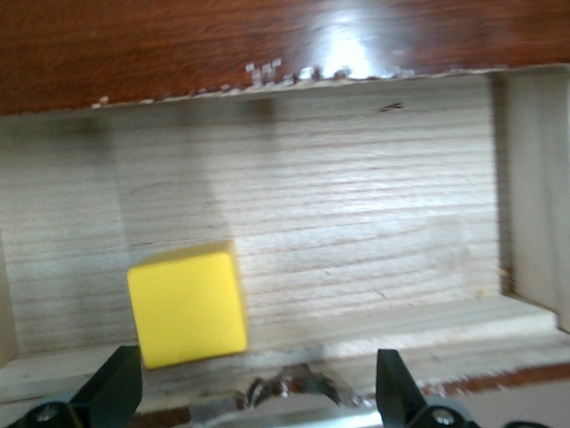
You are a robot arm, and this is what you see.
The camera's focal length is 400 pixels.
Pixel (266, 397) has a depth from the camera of 19.2 cm.
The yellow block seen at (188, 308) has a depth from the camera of 19.1 cm.
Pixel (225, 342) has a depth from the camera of 19.3 cm.
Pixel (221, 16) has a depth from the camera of 15.7 cm.
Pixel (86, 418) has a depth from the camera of 11.4 cm.
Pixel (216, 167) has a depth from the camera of 23.7 cm.
